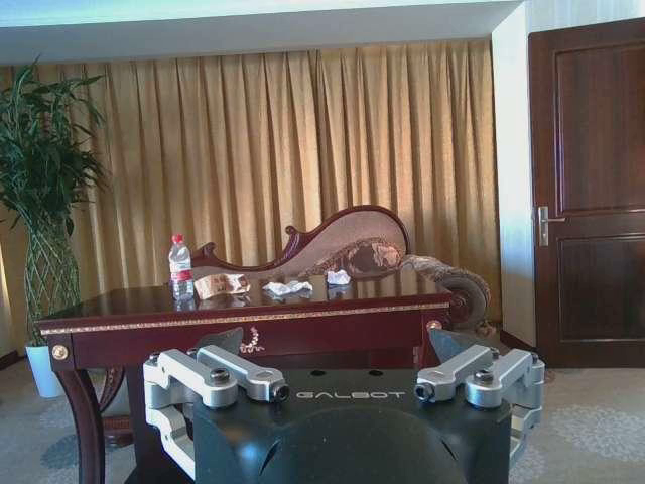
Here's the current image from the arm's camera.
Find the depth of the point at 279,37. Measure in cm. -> 277.4 cm.
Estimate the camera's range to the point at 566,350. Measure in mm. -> 2409 mm.
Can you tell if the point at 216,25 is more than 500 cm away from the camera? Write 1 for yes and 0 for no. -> 0
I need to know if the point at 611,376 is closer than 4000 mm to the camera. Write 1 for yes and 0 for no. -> 1
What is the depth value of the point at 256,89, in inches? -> 124.9 in.
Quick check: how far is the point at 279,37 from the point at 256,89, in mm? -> 503 mm.
